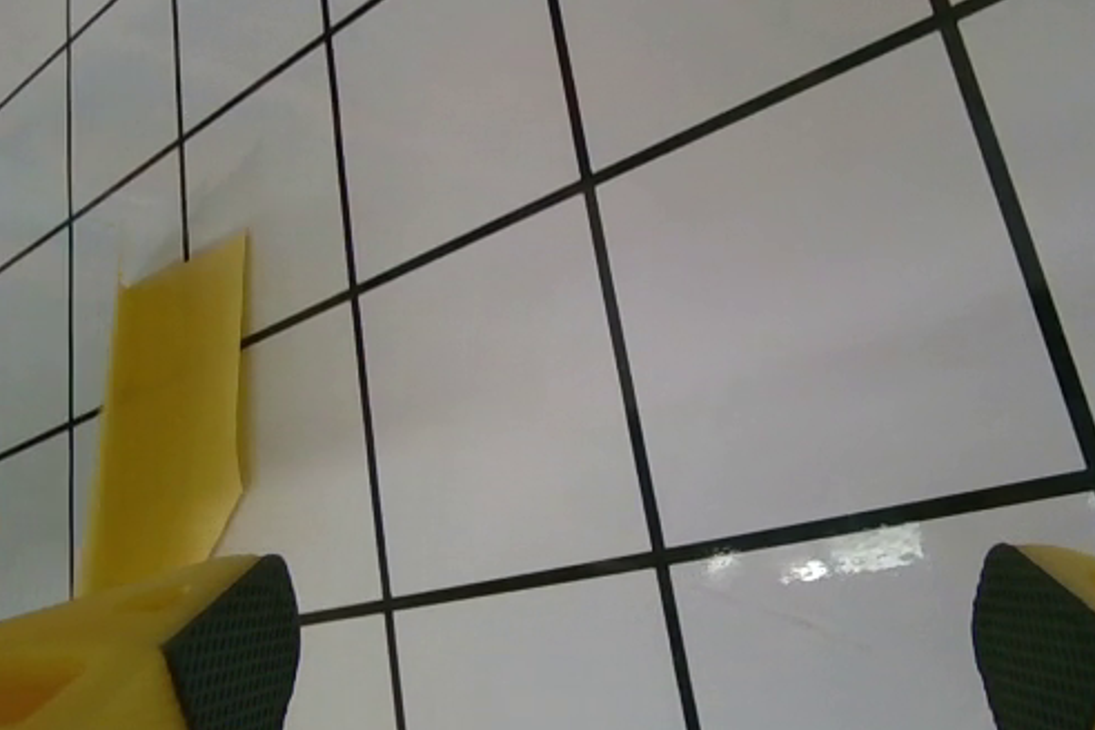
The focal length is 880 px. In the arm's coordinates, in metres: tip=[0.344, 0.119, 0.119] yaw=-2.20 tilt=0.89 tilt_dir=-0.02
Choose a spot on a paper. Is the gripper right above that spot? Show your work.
Paper: at (168, 421)
Going straight down, the gripper lands at: (938, 534)
Gap right in the picture ~ -0.296 m
Gap up in the picture ~ 0.036 m
Picture right, in the arm's axes = (cos(yaw), sin(yaw)) = (cos(-2.20), sin(-2.20)) = (-0.589, -0.808)
Picture up, in the arm's axes = (-sin(yaw), cos(yaw)) = (0.808, -0.589)
Move = gap right * picture right + gap up * picture up = -0.296 * (-0.589, -0.808) + 0.036 * (0.808, -0.589) = (0.203, 0.218) m
Goal = tip + move = (0.344, 0.119) + (0.203, 0.218) = (0.547, 0.337) m
Distance to move = sqrt(0.203**2 + 0.218**2) = 0.298 m
Lined up (within 0.02 m)? 0.298 >= 0.02, so no
